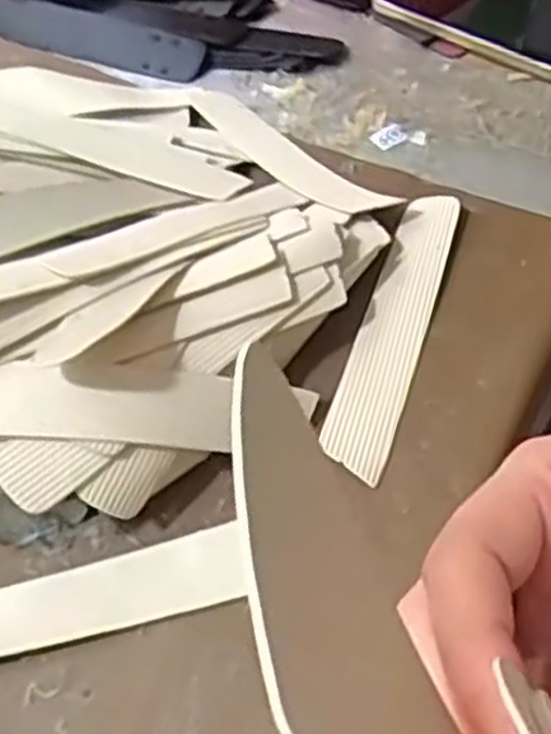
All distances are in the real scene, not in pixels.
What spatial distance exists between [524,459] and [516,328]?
8.94 inches

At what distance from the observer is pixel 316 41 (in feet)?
1.947

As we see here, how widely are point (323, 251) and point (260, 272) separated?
0.037 metres

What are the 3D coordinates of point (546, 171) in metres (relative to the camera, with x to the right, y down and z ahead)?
(0.156, -0.113, 0.496)

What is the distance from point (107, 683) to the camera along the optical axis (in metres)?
0.364

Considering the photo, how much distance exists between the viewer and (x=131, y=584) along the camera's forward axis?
380 mm

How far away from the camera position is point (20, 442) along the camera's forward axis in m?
0.371

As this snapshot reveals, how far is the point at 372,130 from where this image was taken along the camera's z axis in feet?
1.763

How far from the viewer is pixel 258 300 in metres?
0.411

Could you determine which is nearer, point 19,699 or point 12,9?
point 19,699

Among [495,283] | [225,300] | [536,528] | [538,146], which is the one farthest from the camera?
[538,146]

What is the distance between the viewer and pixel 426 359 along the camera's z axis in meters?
0.430

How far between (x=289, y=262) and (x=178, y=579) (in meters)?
0.152

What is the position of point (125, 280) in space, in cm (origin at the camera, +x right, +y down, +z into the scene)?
(-6.5, -3.9, 40.3)

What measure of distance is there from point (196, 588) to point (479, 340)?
0.582 ft

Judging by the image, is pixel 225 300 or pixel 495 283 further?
pixel 495 283

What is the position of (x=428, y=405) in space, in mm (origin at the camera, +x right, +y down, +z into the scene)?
(72, 18, 416)

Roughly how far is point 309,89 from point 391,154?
85 millimetres

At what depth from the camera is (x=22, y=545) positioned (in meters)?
0.405

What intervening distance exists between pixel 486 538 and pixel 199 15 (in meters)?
0.516

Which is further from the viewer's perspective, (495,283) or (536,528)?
(495,283)

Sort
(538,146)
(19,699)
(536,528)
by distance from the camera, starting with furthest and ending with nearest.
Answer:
(538,146), (19,699), (536,528)

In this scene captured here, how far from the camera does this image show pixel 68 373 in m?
0.378
